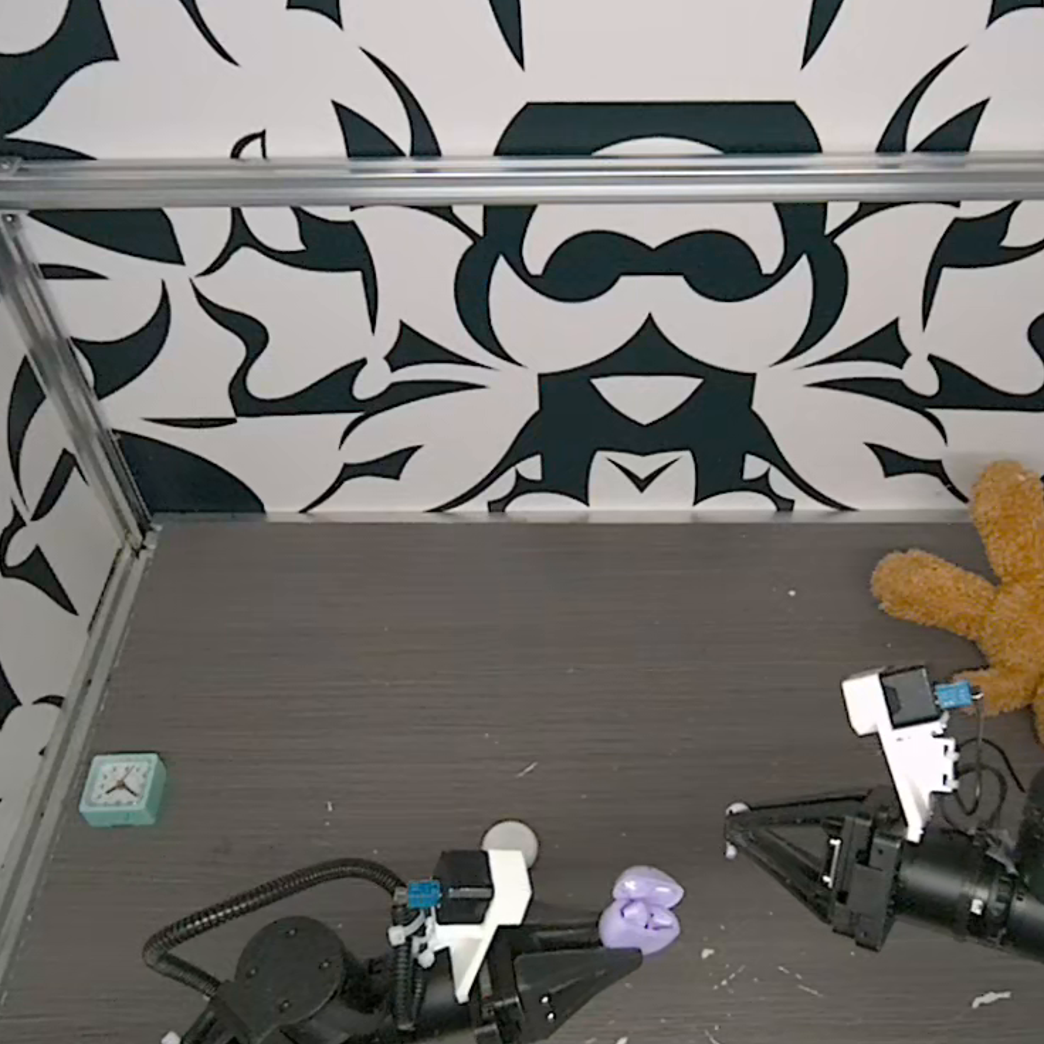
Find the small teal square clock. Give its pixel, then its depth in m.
(128, 787), 0.990 m
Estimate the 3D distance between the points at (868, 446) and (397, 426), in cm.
53.3
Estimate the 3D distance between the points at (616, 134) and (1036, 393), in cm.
54.0
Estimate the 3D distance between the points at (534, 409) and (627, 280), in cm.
18.4
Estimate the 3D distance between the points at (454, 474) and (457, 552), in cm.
9.0
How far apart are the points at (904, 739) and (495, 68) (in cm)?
66.4
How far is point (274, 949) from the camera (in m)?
0.56
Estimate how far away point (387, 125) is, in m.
0.93
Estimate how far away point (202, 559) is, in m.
1.25
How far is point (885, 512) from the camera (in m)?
1.28
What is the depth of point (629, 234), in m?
1.03
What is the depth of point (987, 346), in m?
1.13
